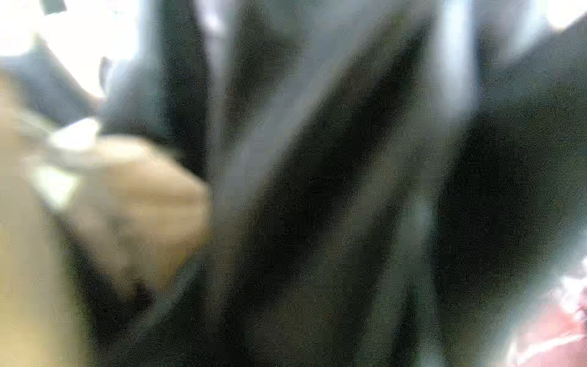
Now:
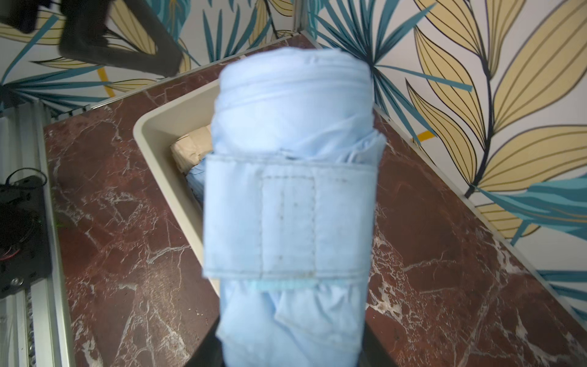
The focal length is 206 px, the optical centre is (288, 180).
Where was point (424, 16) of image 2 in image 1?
out of view
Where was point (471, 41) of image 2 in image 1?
out of view
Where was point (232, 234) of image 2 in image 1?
moved
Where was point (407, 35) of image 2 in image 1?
out of view
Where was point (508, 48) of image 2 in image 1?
out of view
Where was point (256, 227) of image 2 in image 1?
moved
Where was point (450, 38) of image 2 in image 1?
out of view
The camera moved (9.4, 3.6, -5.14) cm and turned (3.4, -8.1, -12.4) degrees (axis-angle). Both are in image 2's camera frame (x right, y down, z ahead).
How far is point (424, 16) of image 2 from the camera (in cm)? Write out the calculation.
Match in image 1: out of view, so can't triangulate
Estimated depth ≈ 38.6 cm
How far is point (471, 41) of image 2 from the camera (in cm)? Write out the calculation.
Match in image 1: out of view, so can't triangulate
Estimated depth ≈ 34.4 cm
